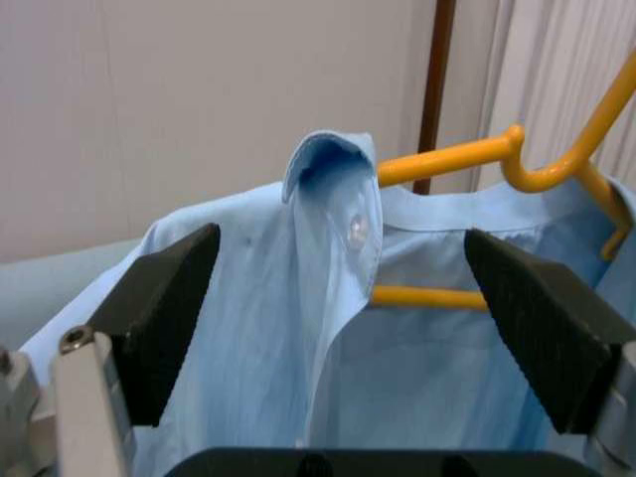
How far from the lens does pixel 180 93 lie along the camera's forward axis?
0.609 meters

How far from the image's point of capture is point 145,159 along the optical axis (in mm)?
612

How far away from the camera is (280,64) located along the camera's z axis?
0.688 metres

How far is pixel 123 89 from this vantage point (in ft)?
1.842

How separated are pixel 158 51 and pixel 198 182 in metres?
0.196

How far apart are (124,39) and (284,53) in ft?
0.980

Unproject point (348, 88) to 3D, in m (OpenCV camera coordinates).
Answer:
(0.083, -0.279, 0.794)

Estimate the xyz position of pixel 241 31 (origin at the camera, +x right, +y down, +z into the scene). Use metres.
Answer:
(-0.143, -0.307, 0.630)

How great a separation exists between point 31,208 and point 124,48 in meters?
0.256

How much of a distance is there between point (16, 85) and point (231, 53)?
1.108 feet

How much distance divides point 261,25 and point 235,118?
0.149 meters

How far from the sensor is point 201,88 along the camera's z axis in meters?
0.624

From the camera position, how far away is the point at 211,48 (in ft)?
2.001

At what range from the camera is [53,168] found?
1.772 ft

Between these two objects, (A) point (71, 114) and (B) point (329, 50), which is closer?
(A) point (71, 114)

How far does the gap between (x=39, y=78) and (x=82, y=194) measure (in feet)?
0.488

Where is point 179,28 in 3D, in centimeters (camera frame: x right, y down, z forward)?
(-24.2, -28.3, 57.2)

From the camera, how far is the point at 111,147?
22.70 inches

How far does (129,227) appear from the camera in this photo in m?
0.631
